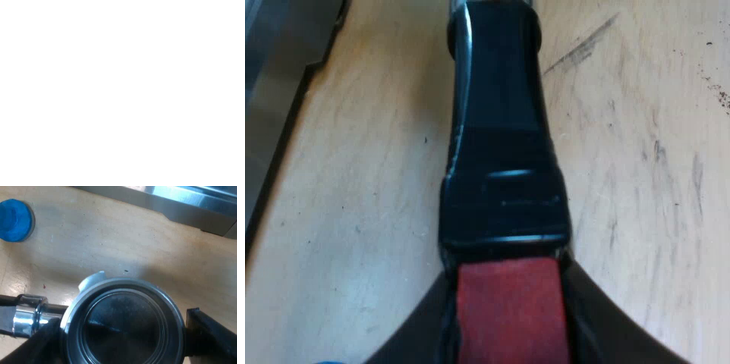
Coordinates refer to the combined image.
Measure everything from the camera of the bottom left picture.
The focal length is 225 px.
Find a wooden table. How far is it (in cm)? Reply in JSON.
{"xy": [111, 241], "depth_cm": 26.3}
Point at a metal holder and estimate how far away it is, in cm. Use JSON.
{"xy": [126, 334], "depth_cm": 11.7}
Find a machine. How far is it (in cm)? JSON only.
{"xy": [177, 202], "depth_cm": 20.3}
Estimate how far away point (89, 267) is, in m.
0.267
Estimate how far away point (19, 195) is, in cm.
28.1
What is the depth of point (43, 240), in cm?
27.6
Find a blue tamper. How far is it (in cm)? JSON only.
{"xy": [14, 220], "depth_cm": 25.6}
